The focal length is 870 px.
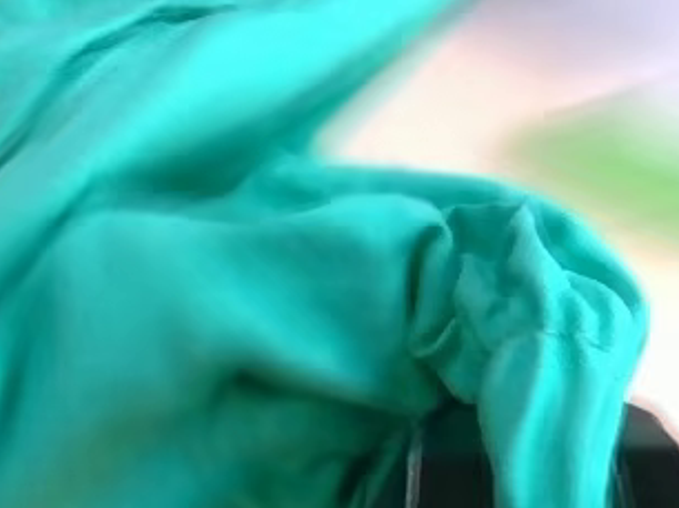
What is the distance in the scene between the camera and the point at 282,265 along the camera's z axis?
100mm

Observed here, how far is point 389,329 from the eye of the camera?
92mm

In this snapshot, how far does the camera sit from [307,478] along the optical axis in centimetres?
9.7

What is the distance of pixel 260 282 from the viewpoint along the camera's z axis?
0.100m

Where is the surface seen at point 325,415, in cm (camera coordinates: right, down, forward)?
(-0.2, 1.8, 9.5)

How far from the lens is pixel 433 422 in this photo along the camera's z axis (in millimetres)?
72

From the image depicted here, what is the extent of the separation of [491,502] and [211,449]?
1.76 inches

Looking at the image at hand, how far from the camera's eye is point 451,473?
0.066 metres

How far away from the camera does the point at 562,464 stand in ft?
0.215

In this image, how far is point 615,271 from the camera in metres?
0.080

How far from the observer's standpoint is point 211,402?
10.0 cm

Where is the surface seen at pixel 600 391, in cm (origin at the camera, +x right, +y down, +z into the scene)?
(2.2, 1.1, 6.9)

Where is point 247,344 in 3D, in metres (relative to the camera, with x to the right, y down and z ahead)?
(-0.010, 0.010, 0.098)
